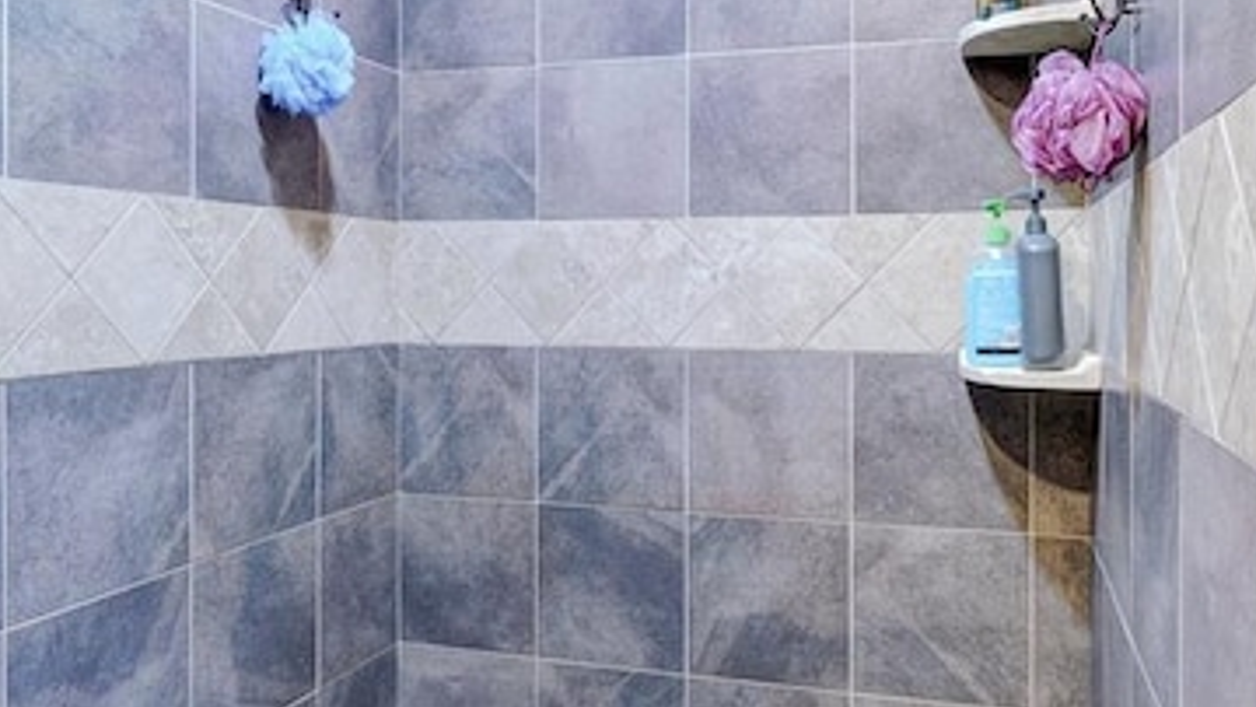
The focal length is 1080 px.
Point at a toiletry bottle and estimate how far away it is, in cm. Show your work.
Pixel: (1040, 288)
Edge pixels: (1033, 187), (1044, 365)
Span in pixels = √((1044 − 1033)² + (365 − 187)²) = 178 px
True span ≈ 22.3 cm
Distance = focal length × true span ÷ span in pixels = 1080 × 22.3 ÷ 178 = 135.3 cm
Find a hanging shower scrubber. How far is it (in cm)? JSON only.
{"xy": [306, 50], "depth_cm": 143.1}
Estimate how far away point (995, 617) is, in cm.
147.6
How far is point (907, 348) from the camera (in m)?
1.52
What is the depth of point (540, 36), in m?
1.66
